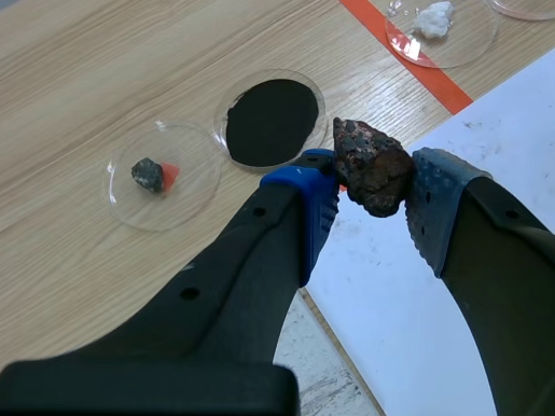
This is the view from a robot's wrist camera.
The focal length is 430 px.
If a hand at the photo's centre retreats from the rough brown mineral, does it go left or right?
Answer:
left
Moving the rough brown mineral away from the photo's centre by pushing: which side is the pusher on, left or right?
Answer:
left
